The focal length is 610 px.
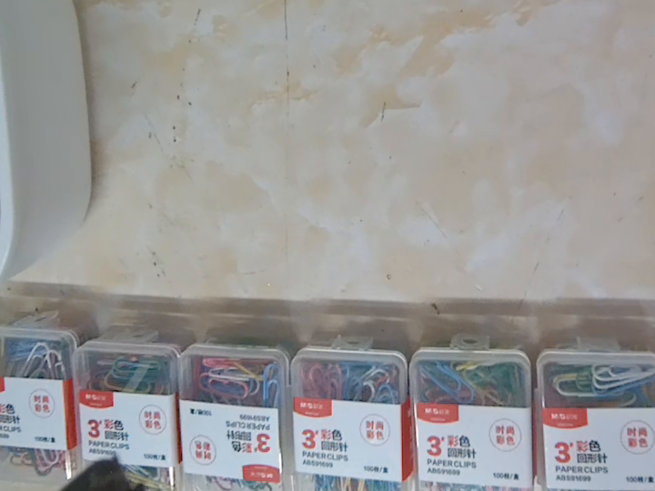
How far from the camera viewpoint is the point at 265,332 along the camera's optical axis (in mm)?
315

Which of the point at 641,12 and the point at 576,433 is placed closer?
the point at 641,12

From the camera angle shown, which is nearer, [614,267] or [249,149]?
[614,267]

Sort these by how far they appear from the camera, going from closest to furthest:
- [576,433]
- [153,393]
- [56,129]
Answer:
[576,433]
[56,129]
[153,393]

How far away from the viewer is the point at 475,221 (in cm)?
26.9

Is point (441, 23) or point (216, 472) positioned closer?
point (441, 23)

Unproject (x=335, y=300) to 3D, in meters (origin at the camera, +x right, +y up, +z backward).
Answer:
(0.006, -0.022, -0.300)

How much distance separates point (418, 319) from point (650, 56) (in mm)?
150

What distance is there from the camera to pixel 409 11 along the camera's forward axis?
0.843 feet

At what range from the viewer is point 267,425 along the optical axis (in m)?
0.293

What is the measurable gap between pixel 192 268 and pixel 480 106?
15.9cm

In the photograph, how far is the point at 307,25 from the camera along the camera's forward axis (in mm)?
274

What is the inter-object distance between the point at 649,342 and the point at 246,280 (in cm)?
18.8

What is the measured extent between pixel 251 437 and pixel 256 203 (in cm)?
9.8

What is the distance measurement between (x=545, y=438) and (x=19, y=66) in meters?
0.257

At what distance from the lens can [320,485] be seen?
0.976 feet

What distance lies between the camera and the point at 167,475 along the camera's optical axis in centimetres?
32.1

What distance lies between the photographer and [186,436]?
1.014 ft

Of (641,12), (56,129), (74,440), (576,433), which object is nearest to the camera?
(641,12)

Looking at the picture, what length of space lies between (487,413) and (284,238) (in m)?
0.118

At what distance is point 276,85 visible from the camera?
11.22 inches

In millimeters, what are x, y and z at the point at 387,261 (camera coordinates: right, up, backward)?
(29, -5, -287)

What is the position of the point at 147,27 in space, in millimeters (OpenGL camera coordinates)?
(-84, 98, -298)
